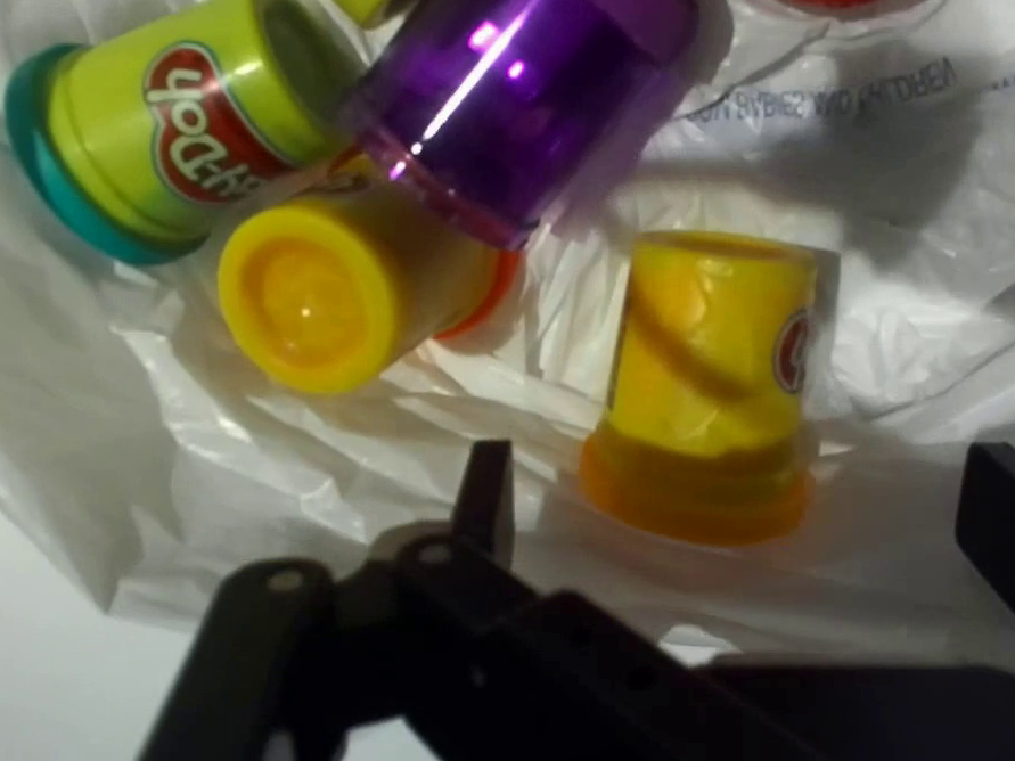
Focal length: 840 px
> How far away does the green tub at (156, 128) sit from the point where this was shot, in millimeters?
161 mm
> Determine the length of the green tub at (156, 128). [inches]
2.5 in
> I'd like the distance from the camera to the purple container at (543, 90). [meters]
0.143 m
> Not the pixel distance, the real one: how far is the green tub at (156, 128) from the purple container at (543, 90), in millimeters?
77 mm
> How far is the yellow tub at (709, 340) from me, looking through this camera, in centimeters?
15.7 cm
